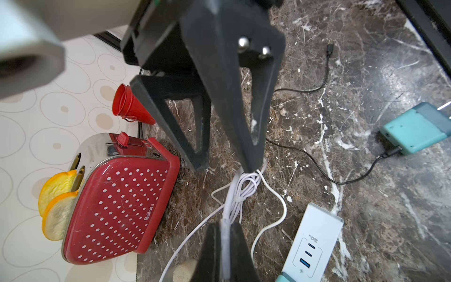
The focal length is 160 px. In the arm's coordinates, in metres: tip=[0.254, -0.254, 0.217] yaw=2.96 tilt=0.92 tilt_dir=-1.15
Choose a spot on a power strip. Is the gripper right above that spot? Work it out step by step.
Power strip: pixel (320, 227)
Where the gripper would land: (299, 199)
Error right in the picture ≈ 0.029 m
Error up in the picture ≈ -0.029 m
Picture right, in the arm's axes = (cos(yaw), sin(yaw)) = (cos(2.96), sin(2.96)) = (-0.984, 0.181)
Picture up, in the arm's axes = (-sin(yaw), cos(yaw)) = (-0.181, -0.984)
Move = error right × picture right + error up × picture up = 0.029 × (-0.984, 0.181) + (-0.029) × (-0.181, -0.984) = (-0.023, 0.034) m
Target = tip + move = (0.254, -0.254) + (-0.023, 0.034) = (0.231, -0.220) m
Length of the move = √((-0.023)² + 0.034²) = 0.041 m
Lined up (within 0.02 m)? 0.041 ≥ 0.02, so no
